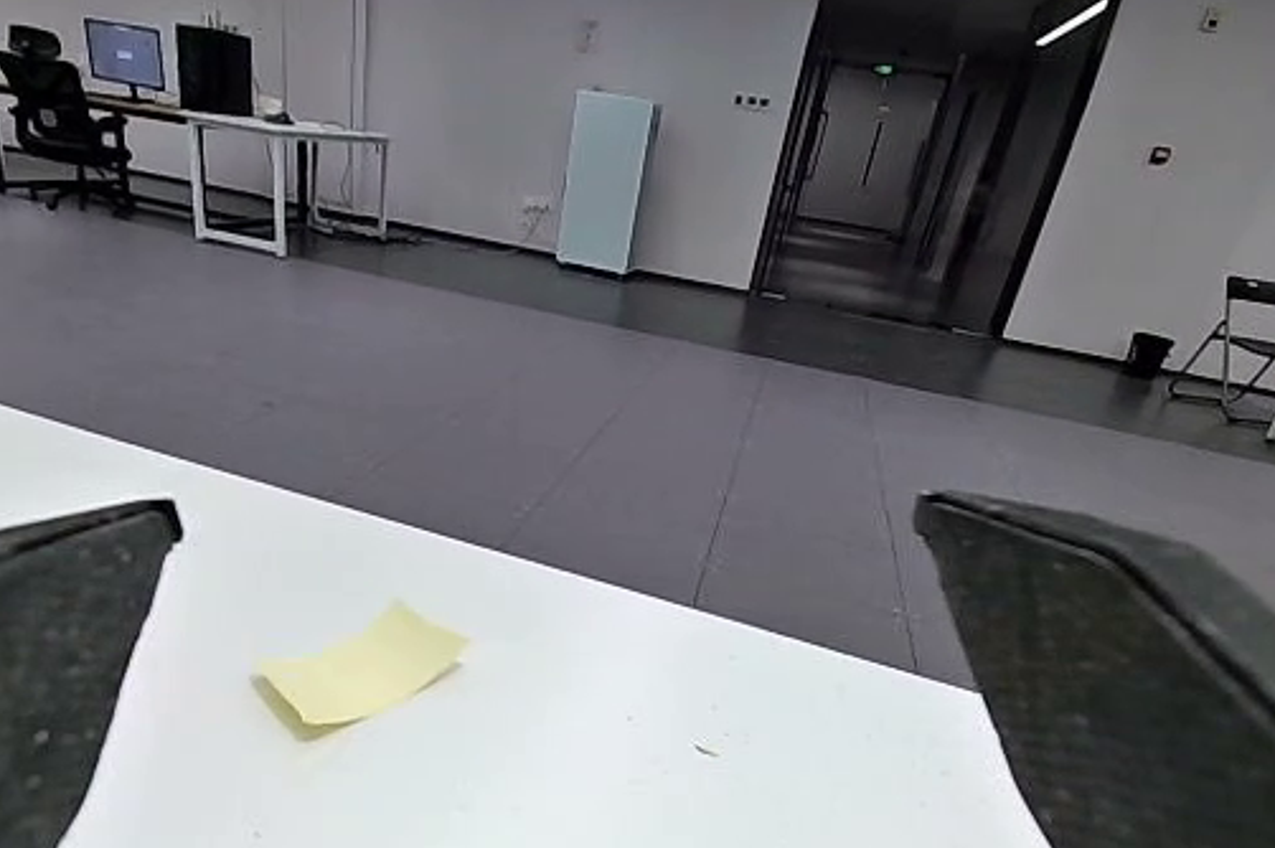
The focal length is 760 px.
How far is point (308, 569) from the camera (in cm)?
43.5
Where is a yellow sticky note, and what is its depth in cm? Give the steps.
Position in the image: (361, 661)
Endpoints: (275, 710), (448, 629)
Span in the image = sqrt((448 - 275)^2 + (710 - 629)^2) = 191 px
True span: about 8.8 cm
Depth = focal length * true span / span in the image = 760 * 8.8 / 191 = 35.0 cm
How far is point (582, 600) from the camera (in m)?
0.445
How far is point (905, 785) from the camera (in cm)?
34.3
